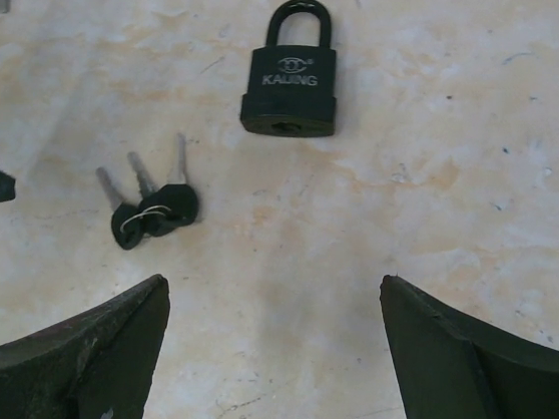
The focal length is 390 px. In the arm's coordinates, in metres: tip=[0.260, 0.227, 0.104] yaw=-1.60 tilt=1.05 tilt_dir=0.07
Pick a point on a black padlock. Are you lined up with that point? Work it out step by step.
Black padlock: pixel (289, 101)
Spot straight below the gripper: (304, 288)
Offset right in the image ≈ -0.005 m
Offset up in the image ≈ 0.104 m
Image right, in the arm's axes = (cos(yaw), sin(yaw)) = (cos(-1.60), sin(-1.60)) = (-0.029, -1.000)
Image up, in the arm's axes = (-sin(yaw), cos(yaw)) = (1.000, -0.029)
Move = offset right · image right + offset up · image up = -0.005 · (-0.029, -1.000) + 0.104 · (1.000, -0.029) = (0.104, 0.002) m
Goal = tip + move = (0.260, 0.227) + (0.104, 0.002) = (0.364, 0.229) m
Length of the move = √(0.104² + 0.002²) = 0.104 m
Lined up (within 0.02 m)? 0.104 ≥ 0.02, so no
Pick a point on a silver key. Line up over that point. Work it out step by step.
Silver key: pixel (1, 3)
Spot straight below the gripper: (304, 288)
Offset right in the image ≈ -0.231 m
Offset up in the image ≈ 0.215 m
Image right, in the arm's axes = (cos(yaw), sin(yaw)) = (cos(-1.60), sin(-1.60)) = (-0.029, -1.000)
Image up, in the arm's axes = (-sin(yaw), cos(yaw)) = (1.000, -0.029)
Move = offset right · image right + offset up · image up = -0.231 · (-0.029, -1.000) + 0.215 · (1.000, -0.029) = (0.222, 0.225) m
Goal = tip + move = (0.260, 0.227) + (0.222, 0.225) = (0.482, 0.452) m
Length of the move = √(0.222² + 0.225²) = 0.316 m
Lined up to begin with (within 0.02 m)? 0.316 ≥ 0.02, so no
